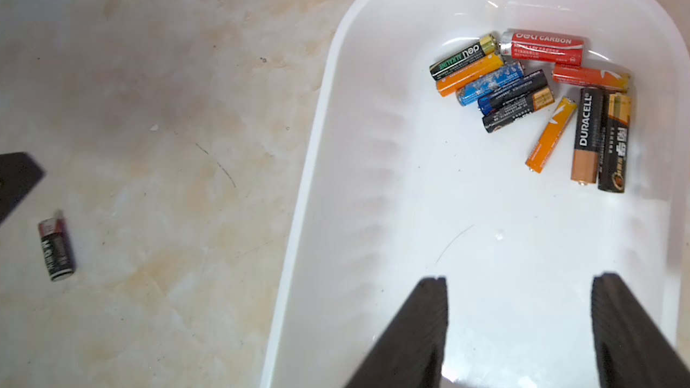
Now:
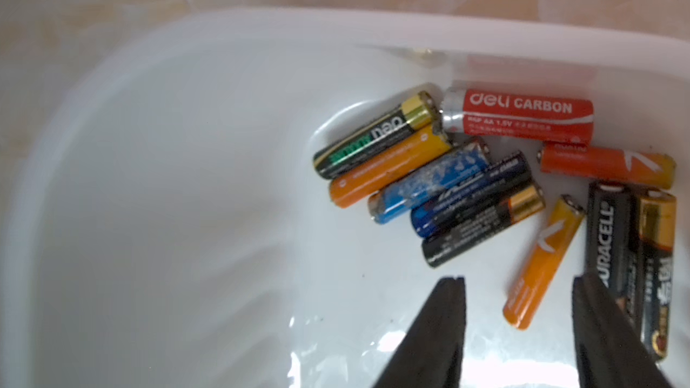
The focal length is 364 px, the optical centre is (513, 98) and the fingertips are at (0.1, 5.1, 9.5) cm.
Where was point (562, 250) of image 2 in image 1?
[563, 124]
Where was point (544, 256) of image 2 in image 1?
[552, 127]
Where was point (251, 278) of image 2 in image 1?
[388, 129]
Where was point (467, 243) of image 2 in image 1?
[508, 118]
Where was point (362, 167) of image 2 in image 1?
[455, 72]
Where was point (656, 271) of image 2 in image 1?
[616, 134]
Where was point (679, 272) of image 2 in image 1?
[634, 148]
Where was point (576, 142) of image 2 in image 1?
[573, 62]
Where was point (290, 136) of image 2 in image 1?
[420, 54]
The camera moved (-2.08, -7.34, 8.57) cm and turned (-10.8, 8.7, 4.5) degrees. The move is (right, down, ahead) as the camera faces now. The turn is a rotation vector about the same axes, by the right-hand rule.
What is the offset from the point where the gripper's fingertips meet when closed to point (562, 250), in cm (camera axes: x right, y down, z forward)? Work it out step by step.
Same point in image 1: (563, 124)
Lens distortion: small
Corrected for the turn = (563, 124) rotated by (10.8, -8.7, -4.5) degrees = (507, 53)
Shift in y = 53 - 250 = -197 px
Pixels from centre = 53 - 98 = -45 px
Depth = (focal length * move down - pixels from centre * move ahead) / shift = (364 * (-7.34) - (-45) * 8.57) / (-197) = (-2671.76 - (-385.65)) / (-197) = -2286.11 / (-197) = 11.6 cm
Right of the camera ~ 1.6 cm
Down from the camera ~ 4.5 cm
Offset = (right, down, depth) - fingertips = (1.6, 4.5, 11.6) - (0.1, 5.1, 9.5) = (1.5, -0.6, 2.1) cm
Is that point where the fingertips would close? no
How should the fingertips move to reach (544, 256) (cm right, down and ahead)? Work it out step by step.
Same point in image 1: (552, 127)
Lens distortion: small
Corrected for the turn = (552, 127) rotated by (10.8, -8.7, -4.5) degrees = (496, 57)
Shift in y = 57 - 256 = -199 px
Pixels from centre = 57 - 98 = -41 px
Depth = (focal length * move down - pixels from centre * move ahead) / shift = (364 * (-7.34) - (-41) * 8.57) / (-199) = (-2671.76 - (-351.37)) / (-199) = -2320.39 / (-199) = 11.7 cm
Right of the camera ~ 1.0 cm
Down from the camera ~ 4.7 cm
Offset = (right, down, depth) - fingertips = (1.0, 4.7, 11.7) - (0.1, 5.1, 9.5) = (0.9, -0.4, 2.2) cm
Is that point where the fingertips would close? no
